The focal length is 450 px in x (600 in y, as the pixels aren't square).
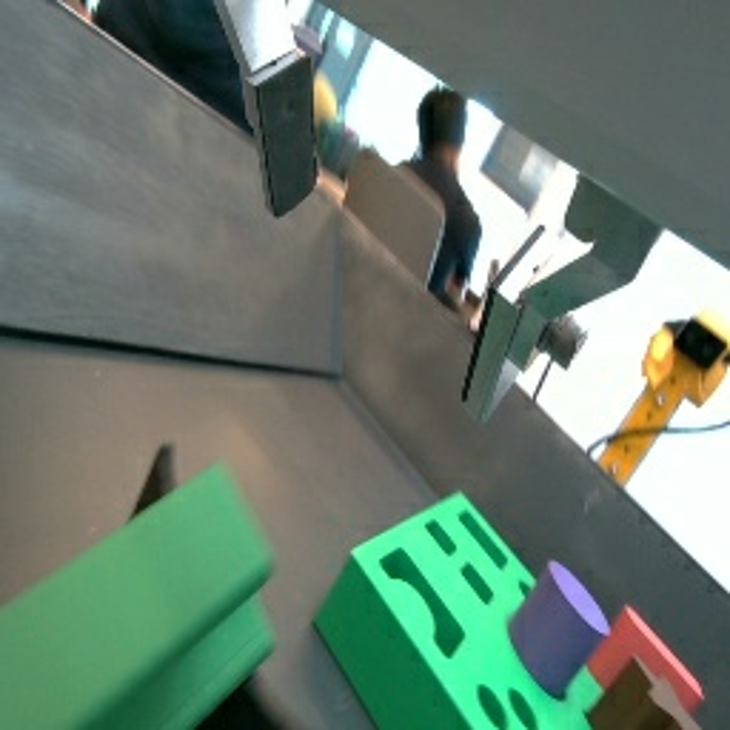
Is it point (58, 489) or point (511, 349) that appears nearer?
point (511, 349)

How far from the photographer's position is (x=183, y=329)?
41.5cm

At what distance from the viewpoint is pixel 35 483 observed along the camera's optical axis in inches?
9.43

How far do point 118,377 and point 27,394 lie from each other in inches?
2.77

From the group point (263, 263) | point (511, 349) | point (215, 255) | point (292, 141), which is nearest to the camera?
point (511, 349)

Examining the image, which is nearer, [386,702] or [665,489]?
[386,702]

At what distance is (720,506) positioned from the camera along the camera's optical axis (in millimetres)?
2079

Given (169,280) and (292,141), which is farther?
(169,280)

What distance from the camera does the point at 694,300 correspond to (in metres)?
2.052

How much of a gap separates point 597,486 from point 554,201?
223.3cm

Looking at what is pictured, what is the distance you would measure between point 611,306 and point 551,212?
0.496 metres

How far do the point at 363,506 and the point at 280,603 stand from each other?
6.34 inches

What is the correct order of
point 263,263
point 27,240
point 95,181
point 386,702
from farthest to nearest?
1. point 263,263
2. point 95,181
3. point 27,240
4. point 386,702

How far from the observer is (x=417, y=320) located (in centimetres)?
62.3

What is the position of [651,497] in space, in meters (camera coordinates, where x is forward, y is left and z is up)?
(2.208, -1.477, -0.500)

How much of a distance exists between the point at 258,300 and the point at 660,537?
1.578 ft

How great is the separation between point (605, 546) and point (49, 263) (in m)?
0.567

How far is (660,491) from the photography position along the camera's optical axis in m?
2.194

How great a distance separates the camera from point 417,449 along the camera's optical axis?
0.588 meters

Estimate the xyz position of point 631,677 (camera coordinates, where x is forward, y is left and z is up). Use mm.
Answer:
(304, -190, -162)

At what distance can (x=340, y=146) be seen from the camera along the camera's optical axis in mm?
3250

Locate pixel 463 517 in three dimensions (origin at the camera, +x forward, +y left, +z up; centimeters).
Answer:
(45.4, -10.9, -11.7)

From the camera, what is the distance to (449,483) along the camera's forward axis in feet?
1.853
